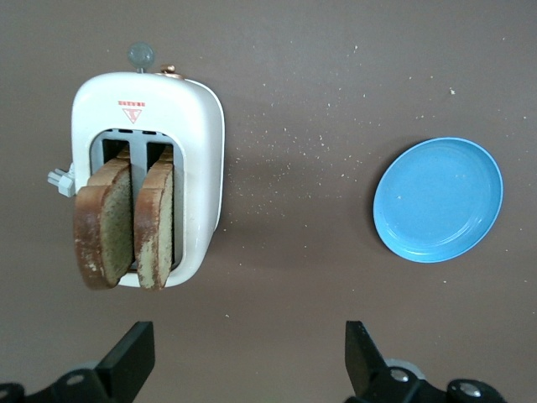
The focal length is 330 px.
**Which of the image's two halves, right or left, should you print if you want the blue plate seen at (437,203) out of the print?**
left

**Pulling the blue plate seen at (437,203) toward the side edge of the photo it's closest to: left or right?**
right

